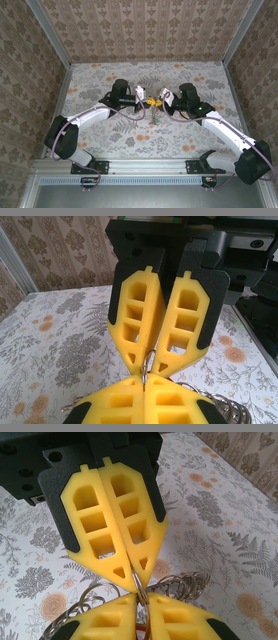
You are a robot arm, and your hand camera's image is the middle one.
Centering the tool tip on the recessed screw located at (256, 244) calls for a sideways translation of 0.063 m to the right.
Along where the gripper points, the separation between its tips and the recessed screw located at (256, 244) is 0.034 m.
